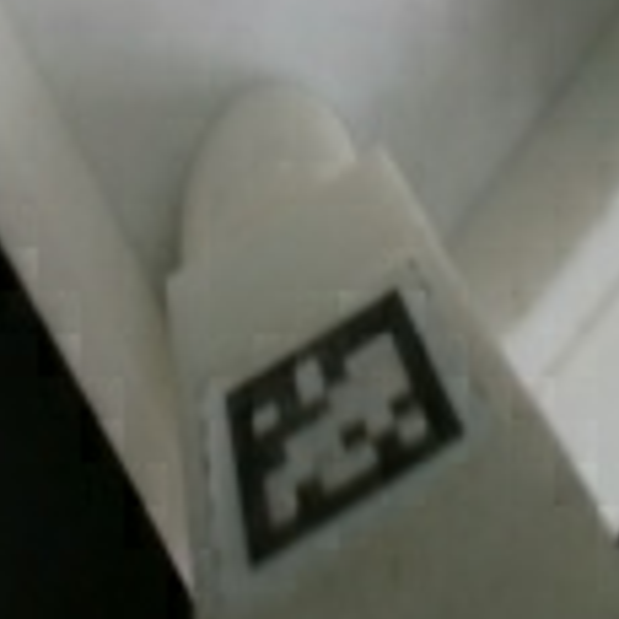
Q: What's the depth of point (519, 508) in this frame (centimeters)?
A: ~6.8 cm
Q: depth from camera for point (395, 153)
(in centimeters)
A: ~14.7 cm
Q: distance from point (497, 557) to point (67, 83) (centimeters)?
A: ~9.2 cm
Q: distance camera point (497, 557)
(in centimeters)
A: ~6.5 cm
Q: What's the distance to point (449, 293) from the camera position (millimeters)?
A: ~89 mm
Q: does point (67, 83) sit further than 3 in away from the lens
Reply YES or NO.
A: YES
